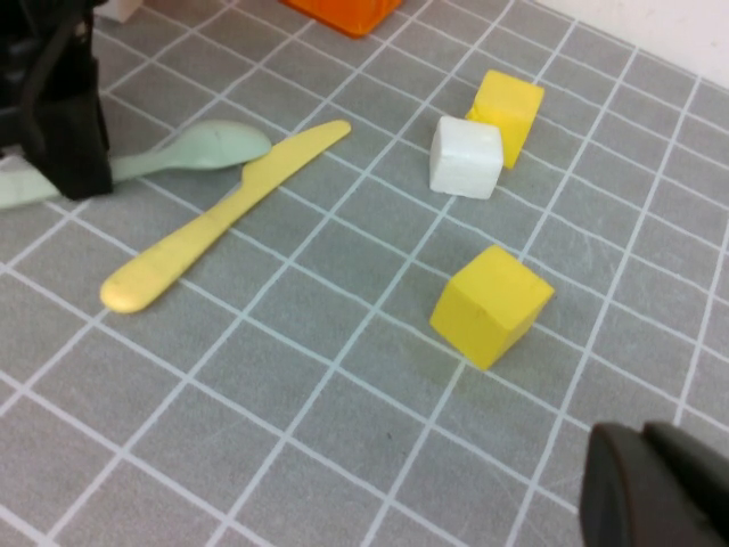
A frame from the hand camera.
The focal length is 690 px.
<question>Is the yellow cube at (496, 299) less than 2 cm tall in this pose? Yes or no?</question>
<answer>no</answer>
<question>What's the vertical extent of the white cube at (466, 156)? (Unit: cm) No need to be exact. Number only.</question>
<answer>3</answer>
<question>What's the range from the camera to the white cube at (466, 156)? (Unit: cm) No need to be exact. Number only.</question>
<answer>37</answer>
